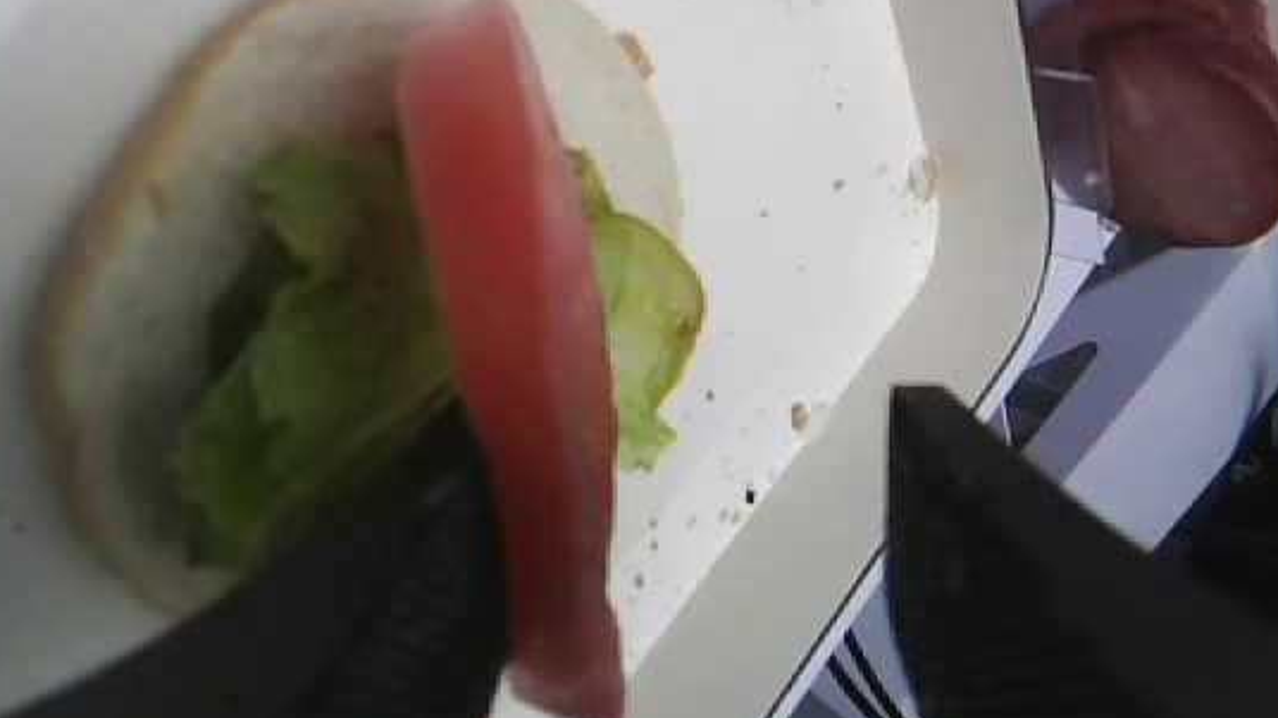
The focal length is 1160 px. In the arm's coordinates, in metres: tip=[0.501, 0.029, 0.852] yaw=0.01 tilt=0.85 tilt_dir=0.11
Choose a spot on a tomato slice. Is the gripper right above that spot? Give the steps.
Tomato slice: pixel (492, 172)
Going straight down, the gripper lands at: (357, 313)
Offset right in the picture ≈ -0.020 m (measured parallel to the ground, though from here the point appears right of the landing spot)
Offset up in the picture ≈ 0.034 m
Picture right, in the arm's axes = (cos(yaw), sin(yaw)) = (cos(0.01), sin(0.01)) = (1.000, 0.010)
Picture up, in the arm's axes = (-sin(yaw), cos(yaw)) = (-0.010, 1.000)
Move = offset right · picture right + offset up · picture up = -0.020 · (1.000, 0.010) + 0.034 · (-0.010, 1.000) = (-0.020, 0.034) m
New position = tip + move = (0.501, 0.029) + (-0.020, 0.034) = (0.481, 0.063) m
Length of the move = √((-0.020)² + 0.034²) = 0.039 m
Lined up (within 0.02 m)? 0.039 ≥ 0.02, so no
